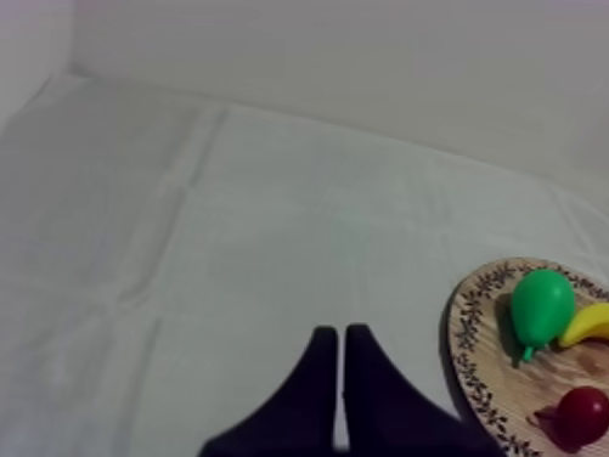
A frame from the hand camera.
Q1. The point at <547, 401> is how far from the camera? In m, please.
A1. 0.339 m.

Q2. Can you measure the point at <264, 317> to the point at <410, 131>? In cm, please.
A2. 43.0 cm.

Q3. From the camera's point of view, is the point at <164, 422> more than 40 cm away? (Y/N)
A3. N.

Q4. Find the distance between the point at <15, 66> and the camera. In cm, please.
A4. 48.9 cm.

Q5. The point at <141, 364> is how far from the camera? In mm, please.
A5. 301 mm.

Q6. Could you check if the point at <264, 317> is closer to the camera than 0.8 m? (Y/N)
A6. Y.

